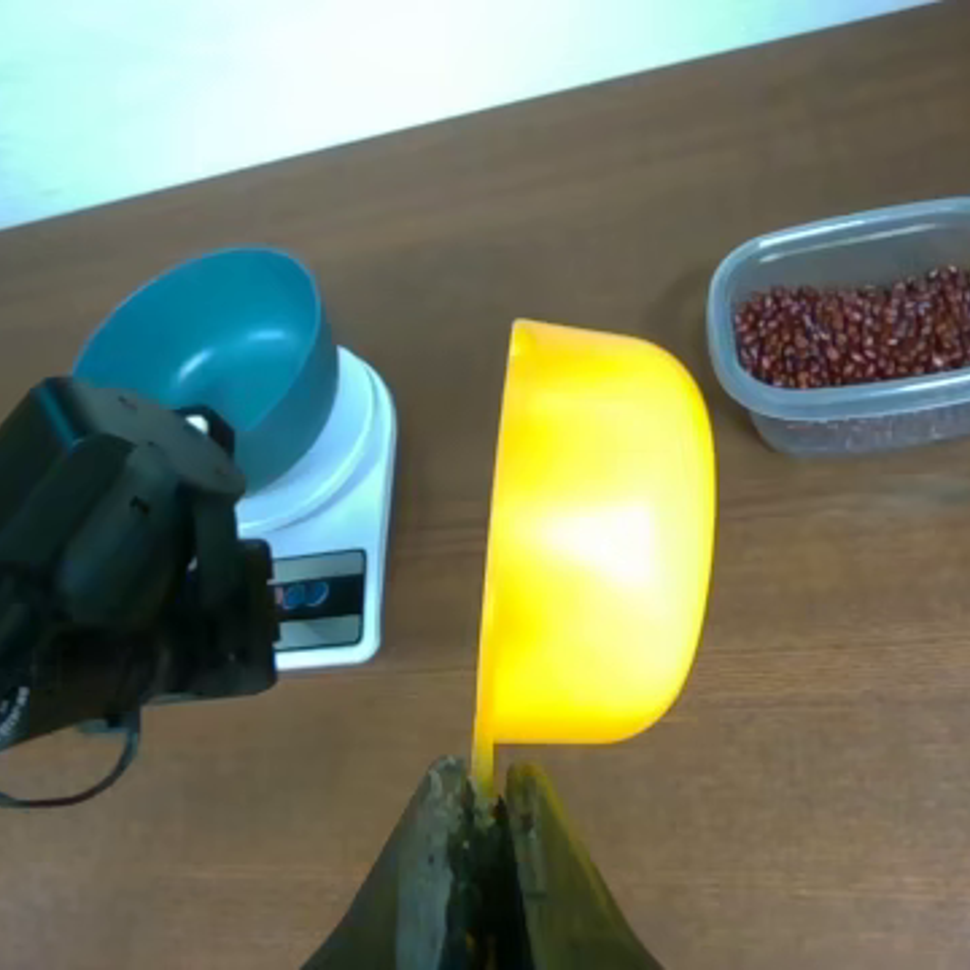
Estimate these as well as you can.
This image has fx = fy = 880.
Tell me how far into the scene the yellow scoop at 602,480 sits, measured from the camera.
10.4 cm.
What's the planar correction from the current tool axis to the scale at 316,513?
Left: 10.8 cm and down: 15.9 cm.
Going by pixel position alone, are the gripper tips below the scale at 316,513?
Yes.
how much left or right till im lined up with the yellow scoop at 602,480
Right: 1.3 cm.
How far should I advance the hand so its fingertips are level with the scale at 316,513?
38.8 cm.
